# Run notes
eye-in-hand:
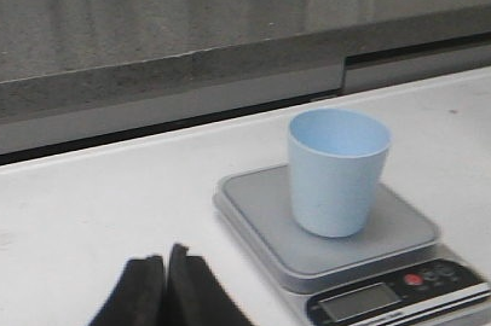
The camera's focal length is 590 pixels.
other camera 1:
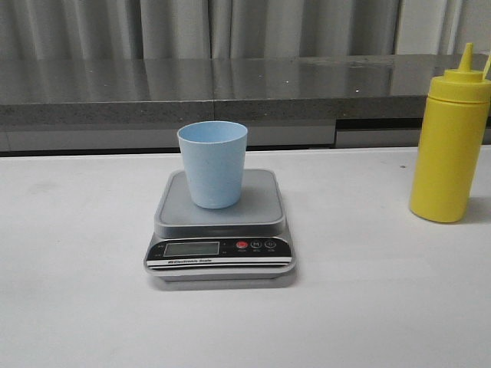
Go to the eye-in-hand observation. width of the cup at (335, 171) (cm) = 7
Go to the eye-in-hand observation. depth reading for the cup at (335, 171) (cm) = 43
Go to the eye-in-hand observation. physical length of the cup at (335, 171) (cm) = 10
